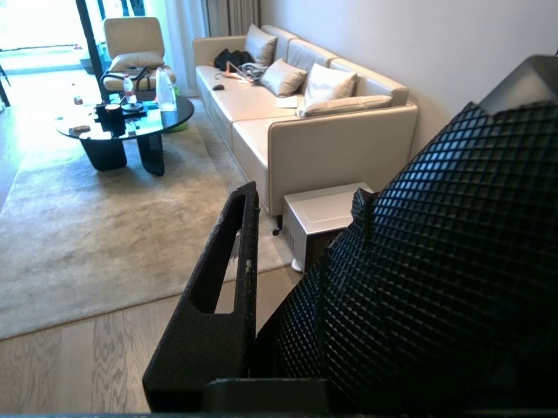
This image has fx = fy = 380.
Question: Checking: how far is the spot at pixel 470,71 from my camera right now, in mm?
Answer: ~1600 millimeters.

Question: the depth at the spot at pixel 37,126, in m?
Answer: ~3.355 meters.

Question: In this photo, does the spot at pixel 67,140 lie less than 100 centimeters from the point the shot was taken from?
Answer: Nope.

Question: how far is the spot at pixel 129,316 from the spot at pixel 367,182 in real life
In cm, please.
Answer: ~139.8 centimeters.

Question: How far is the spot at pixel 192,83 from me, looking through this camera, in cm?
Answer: ~381.6 centimeters.

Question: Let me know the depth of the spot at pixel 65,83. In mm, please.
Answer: ~4312 millimeters.

